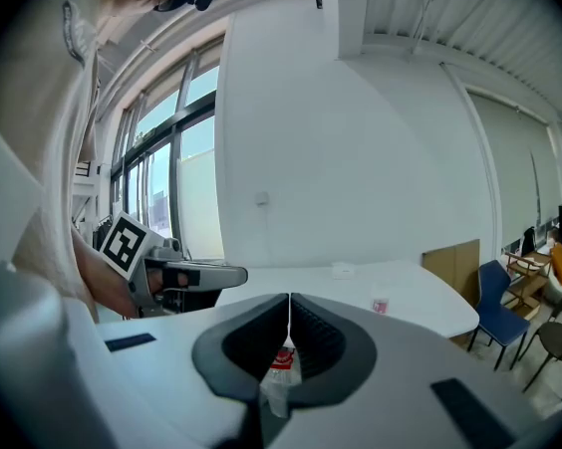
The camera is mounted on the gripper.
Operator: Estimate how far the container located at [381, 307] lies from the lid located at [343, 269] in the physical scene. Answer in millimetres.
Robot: Close to 316 millimetres.
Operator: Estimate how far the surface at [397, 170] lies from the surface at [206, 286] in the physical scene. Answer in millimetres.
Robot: Close to 1124 millimetres.
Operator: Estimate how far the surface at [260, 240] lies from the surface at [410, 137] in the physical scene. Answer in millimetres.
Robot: Close to 1289 millimetres.
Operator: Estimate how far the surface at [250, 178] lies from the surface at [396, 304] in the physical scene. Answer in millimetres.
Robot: Close to 1080 millimetres.
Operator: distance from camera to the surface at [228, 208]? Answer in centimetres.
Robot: Its depth is about 111.6 centimetres.
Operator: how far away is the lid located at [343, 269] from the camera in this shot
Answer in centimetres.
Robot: 63.2 centimetres, roughly.
